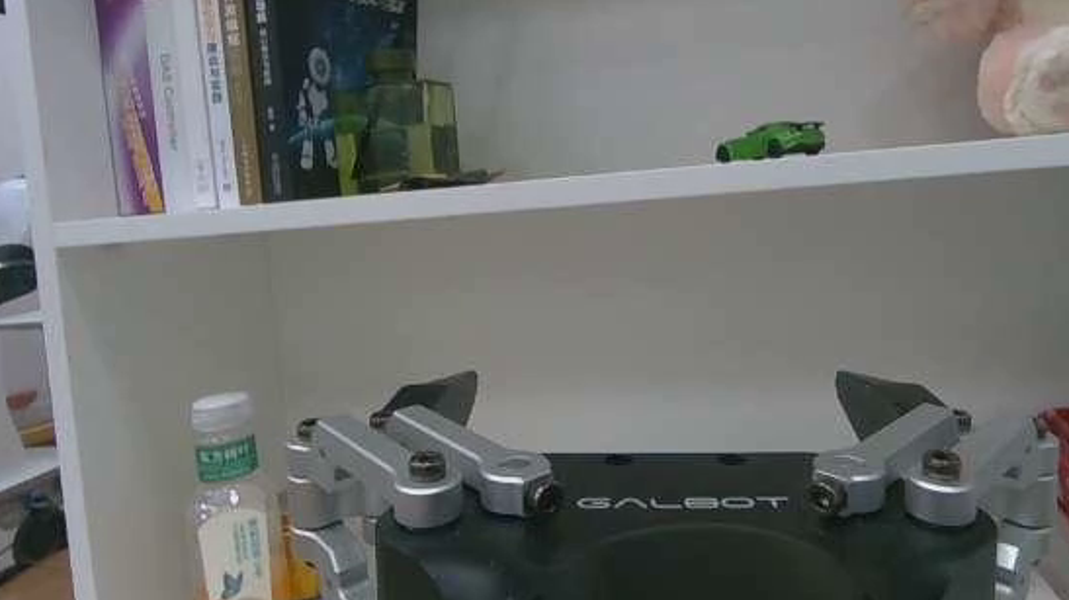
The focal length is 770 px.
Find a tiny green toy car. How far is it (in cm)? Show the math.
Position in the image: (770, 141)
Endpoints: (717, 146), (826, 135)
Size in the image = √((826 - 717)² + (146 - 135)²) = 110 px
True size ≈ 7.6 cm
Depth = focal length · true size / size in the image = 770 · 7.6 / 110 = 53.2 cm
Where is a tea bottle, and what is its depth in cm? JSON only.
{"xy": [235, 532], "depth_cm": 55.0}
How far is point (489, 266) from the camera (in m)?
0.74
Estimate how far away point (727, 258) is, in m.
0.70
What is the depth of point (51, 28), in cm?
56.6
